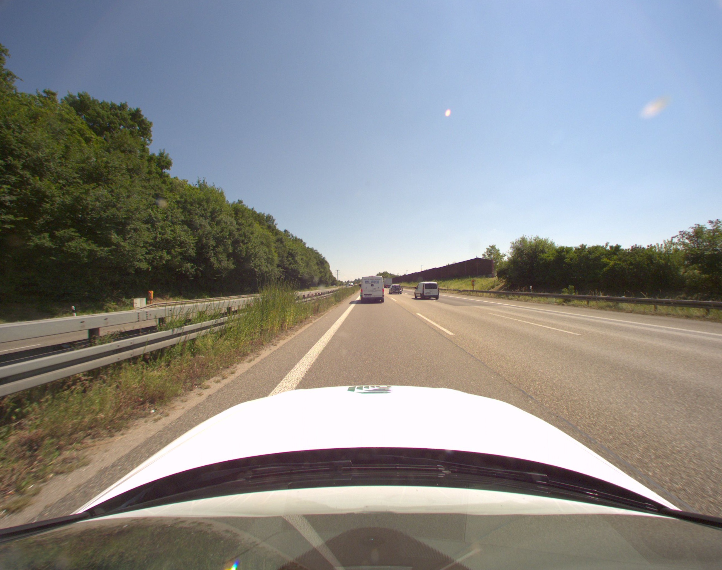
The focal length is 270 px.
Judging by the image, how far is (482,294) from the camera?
108ft

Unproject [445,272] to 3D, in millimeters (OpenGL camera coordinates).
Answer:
(21613, 2829, -73706)

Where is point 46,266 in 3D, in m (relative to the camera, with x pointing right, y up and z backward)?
(-25.87, 1.32, -21.84)

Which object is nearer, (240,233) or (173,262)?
(173,262)

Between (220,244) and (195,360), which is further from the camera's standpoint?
(220,244)

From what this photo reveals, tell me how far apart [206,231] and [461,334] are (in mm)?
41335

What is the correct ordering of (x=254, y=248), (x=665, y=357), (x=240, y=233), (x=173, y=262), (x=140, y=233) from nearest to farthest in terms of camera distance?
(x=665, y=357), (x=140, y=233), (x=173, y=262), (x=240, y=233), (x=254, y=248)

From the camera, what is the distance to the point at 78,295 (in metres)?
24.3

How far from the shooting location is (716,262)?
1316cm

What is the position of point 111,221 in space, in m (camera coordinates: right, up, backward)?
(-22.61, 5.42, -23.99)

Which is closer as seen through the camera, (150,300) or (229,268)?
(150,300)

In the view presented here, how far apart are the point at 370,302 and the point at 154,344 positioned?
19.2 metres

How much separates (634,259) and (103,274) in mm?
43829

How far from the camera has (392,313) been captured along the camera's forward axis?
14.4 meters

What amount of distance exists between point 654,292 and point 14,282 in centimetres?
4401

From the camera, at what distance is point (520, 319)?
37.6ft

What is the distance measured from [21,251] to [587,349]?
1258 inches

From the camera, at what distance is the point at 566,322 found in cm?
1063

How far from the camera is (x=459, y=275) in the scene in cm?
6325

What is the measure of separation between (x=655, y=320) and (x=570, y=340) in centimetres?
709

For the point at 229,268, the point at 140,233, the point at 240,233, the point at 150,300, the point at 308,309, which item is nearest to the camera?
the point at 308,309

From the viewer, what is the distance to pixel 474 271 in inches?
2139

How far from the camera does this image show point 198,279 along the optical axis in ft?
136
